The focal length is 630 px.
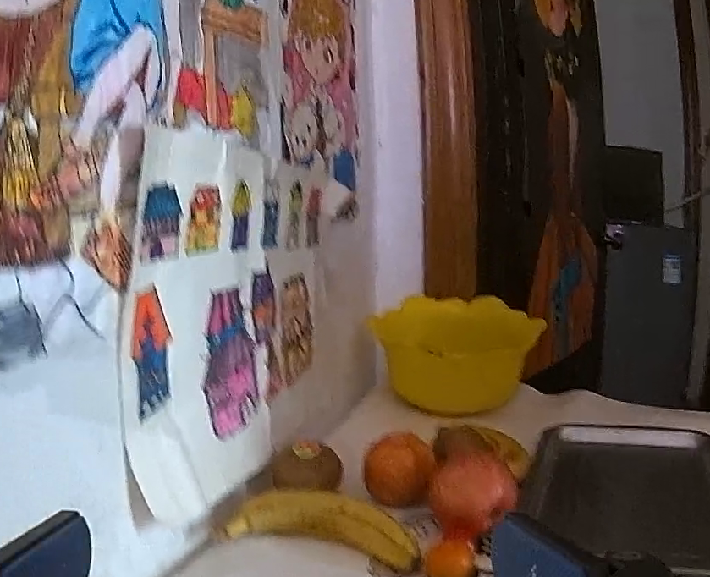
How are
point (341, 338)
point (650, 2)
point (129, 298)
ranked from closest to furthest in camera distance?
point (129, 298)
point (341, 338)
point (650, 2)

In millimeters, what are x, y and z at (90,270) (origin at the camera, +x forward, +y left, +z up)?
(318, 142, 12)

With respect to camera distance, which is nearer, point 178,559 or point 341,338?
point 178,559

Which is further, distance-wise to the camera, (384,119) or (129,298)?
(384,119)

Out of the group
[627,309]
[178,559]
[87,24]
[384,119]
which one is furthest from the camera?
[627,309]

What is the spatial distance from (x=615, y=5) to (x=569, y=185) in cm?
156.8

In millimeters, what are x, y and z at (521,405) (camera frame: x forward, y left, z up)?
(772, -214, -144)

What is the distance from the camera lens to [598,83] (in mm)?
1638

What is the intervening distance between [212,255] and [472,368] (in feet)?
1.192

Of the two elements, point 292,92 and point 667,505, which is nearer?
point 667,505

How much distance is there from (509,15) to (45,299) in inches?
41.69

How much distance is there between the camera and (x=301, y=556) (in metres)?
0.421

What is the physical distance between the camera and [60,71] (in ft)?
0.944

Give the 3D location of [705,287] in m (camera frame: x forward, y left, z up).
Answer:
(2.382, -1.493, 0.047)

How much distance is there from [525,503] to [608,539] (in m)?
0.077

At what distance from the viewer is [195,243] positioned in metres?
0.418

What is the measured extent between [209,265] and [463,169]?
0.504 meters

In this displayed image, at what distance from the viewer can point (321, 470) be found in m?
0.503

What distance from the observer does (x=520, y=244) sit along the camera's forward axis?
114.1 cm

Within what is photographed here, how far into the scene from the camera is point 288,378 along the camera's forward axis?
0.576 m

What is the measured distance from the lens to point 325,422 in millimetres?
679

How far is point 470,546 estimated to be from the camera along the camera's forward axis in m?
0.402

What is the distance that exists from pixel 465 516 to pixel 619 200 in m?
2.229
